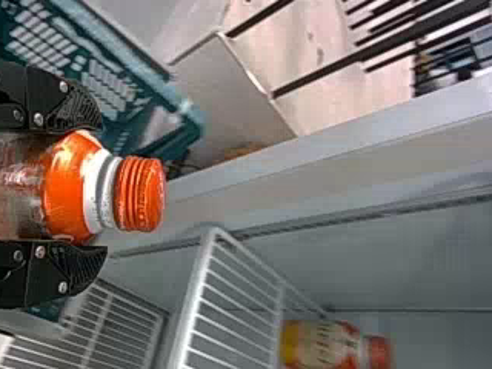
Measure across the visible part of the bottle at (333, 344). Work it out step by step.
True size ~ 12.7 cm
Edge pixels: (282, 344), (388, 344)
Size in pixels = 388 - 282 = 106 px
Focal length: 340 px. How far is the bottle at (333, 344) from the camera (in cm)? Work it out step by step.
Distance from the camera = focal length * true size / size in pixels = 340 * 12.7 / 106 = 40.7 cm
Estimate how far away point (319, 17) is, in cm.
200.0
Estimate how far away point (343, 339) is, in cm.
39.9
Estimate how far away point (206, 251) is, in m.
0.390
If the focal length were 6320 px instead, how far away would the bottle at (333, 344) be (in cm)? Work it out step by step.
Distance from the camera = focal length * true size / size in pixels = 6320 * 12.7 / 106 = 757.2 cm
